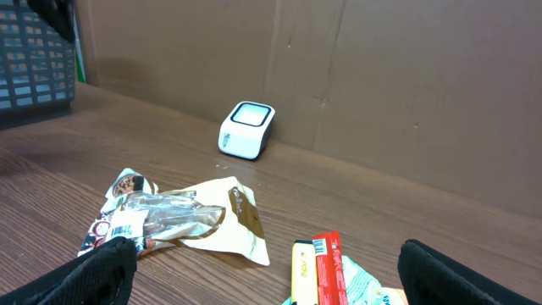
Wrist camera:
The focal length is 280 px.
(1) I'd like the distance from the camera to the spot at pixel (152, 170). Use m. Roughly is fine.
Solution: The spot at pixel (152, 170) sits about 0.48 metres away.
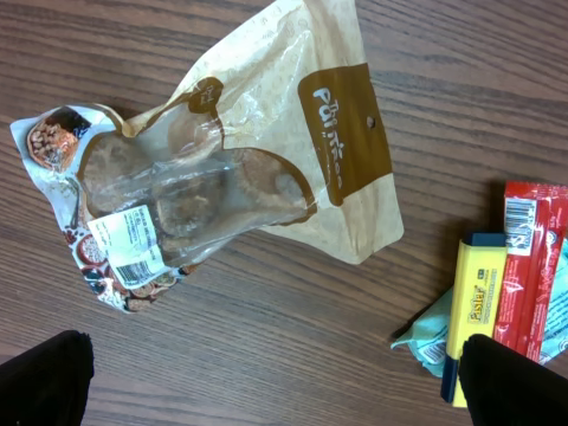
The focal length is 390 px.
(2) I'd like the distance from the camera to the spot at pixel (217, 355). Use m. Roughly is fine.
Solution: The spot at pixel (217, 355) sits about 0.28 metres away.
